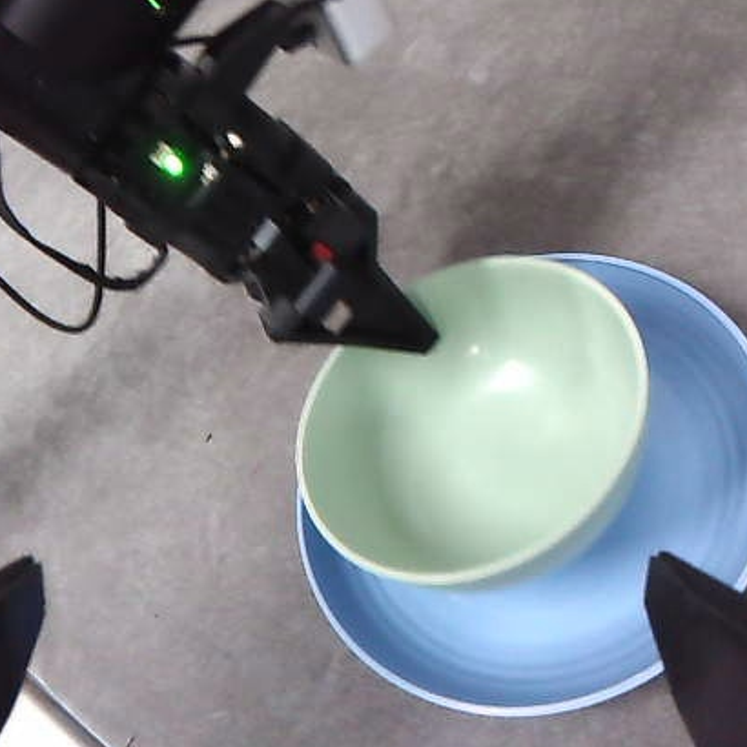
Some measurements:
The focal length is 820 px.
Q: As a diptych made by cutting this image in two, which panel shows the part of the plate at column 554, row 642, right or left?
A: right
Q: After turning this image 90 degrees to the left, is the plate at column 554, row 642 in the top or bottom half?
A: top
